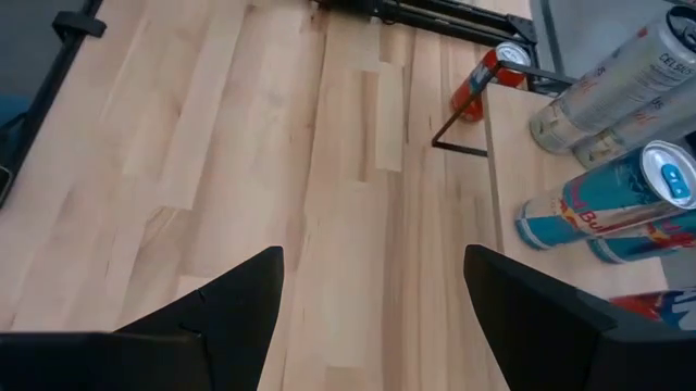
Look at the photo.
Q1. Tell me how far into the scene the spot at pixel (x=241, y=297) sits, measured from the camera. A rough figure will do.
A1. Roughly 7 cm from the viewpoint.

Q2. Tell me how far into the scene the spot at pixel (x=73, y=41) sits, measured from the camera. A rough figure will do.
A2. Roughly 48 cm from the viewpoint.

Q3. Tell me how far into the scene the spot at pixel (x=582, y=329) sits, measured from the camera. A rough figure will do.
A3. Roughly 6 cm from the viewpoint.

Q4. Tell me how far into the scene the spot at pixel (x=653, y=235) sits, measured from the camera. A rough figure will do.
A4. Roughly 31 cm from the viewpoint.

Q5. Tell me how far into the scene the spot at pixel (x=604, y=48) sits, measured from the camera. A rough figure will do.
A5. Roughly 220 cm from the viewpoint.

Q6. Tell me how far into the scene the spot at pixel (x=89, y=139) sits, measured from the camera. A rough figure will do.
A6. Roughly 44 cm from the viewpoint.

